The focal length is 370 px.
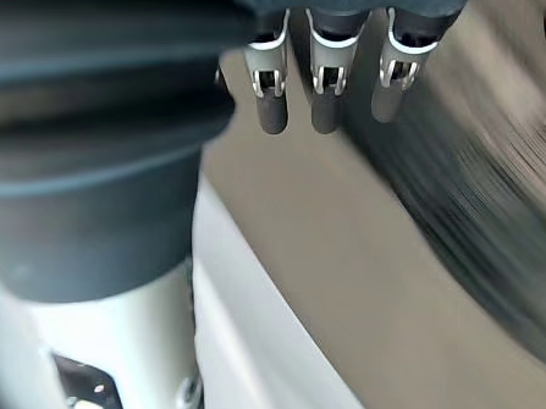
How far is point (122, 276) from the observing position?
7.1cm

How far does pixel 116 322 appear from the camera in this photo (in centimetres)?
7.6

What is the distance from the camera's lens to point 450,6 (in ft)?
0.245

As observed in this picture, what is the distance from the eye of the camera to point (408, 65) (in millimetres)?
135

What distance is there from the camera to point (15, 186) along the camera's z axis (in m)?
0.055

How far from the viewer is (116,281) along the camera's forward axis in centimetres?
7.1

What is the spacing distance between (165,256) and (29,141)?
0.031m

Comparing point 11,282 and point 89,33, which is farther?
point 11,282

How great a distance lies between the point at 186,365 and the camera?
0.101 m

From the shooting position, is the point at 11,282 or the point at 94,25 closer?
the point at 94,25

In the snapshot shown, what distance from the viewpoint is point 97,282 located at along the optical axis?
0.070 m

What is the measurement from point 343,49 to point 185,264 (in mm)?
103

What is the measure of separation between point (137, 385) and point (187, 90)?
7.2cm

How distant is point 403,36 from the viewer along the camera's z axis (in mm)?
118

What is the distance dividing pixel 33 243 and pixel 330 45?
0.373 ft

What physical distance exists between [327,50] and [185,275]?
4.03 inches

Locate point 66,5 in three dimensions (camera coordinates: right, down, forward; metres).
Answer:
(-0.024, -0.023, 0.046)

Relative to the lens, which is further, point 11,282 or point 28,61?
point 11,282

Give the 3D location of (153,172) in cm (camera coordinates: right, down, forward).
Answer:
(-2.0, -0.5, 6.3)

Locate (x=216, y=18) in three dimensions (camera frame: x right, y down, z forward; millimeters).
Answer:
(-8, -27, 55)
